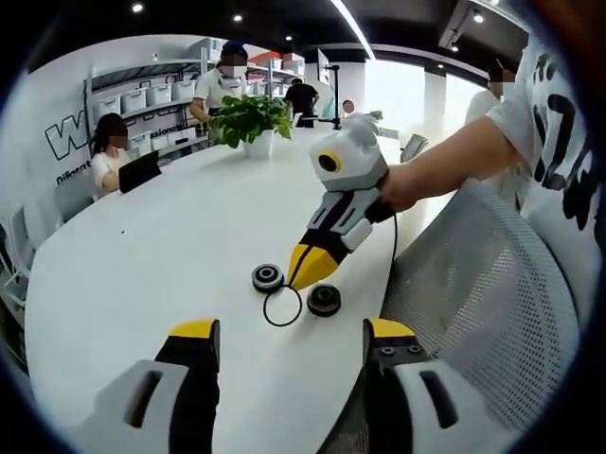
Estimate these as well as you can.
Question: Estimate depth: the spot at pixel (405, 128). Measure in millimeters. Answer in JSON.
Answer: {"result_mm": 3899}

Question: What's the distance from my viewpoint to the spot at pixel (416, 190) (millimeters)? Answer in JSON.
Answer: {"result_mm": 228}

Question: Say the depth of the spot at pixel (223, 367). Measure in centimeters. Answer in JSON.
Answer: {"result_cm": 17.2}

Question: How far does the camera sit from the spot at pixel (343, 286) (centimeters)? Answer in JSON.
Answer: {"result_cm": 27.2}

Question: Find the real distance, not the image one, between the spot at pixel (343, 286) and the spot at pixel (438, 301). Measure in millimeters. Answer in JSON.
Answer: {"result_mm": 135}

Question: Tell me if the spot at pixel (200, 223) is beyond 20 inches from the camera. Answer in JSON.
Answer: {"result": false}

